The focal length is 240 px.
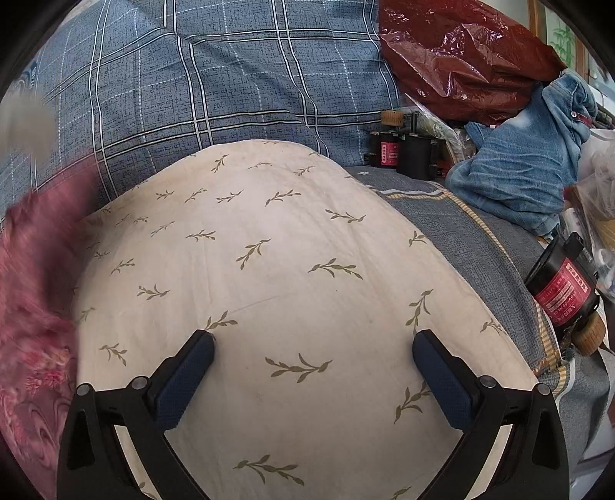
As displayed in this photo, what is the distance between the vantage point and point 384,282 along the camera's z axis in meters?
0.12

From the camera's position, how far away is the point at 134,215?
18.4cm

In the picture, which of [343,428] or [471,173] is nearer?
[343,428]

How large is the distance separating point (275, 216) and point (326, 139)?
0.625ft

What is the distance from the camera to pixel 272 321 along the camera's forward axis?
10.9 centimetres

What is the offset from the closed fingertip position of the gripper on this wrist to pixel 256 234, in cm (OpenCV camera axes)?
(-3.6, -5.3, 2.4)

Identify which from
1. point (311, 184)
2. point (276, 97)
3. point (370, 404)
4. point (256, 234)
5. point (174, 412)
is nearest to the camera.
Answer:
point (174, 412)

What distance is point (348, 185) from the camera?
18.6 cm

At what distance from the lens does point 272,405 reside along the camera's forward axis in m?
0.08

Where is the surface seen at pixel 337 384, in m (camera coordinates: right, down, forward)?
(0.012, 0.051, 0.088)

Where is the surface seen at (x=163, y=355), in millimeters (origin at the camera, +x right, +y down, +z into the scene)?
(-74, 48, 95)

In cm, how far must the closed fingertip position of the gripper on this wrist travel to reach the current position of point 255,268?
4.5

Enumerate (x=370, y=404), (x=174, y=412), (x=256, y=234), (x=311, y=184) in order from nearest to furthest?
(x=174, y=412), (x=370, y=404), (x=256, y=234), (x=311, y=184)

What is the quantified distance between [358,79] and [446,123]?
0.14 metres

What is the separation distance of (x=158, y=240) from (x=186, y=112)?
7.10 inches

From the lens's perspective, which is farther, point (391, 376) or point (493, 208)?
point (493, 208)

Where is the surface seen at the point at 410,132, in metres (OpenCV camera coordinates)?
(0.138, -0.174, 0.266)

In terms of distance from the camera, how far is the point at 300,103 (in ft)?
0.85

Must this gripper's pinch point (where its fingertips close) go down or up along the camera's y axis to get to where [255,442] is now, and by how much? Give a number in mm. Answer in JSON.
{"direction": "down", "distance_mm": 36}

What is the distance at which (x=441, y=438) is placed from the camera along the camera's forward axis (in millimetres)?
66

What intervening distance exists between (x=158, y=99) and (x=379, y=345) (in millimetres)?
341

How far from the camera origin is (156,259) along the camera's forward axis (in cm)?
14.2

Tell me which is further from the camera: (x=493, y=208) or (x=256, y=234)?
(x=493, y=208)

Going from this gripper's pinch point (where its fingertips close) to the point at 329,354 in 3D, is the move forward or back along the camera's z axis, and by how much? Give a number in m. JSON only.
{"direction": "back", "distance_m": 0.032}

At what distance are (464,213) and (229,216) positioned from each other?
0.709 feet

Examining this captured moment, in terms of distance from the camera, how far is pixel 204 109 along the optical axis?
0.23 m

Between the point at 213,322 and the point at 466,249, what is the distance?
181mm
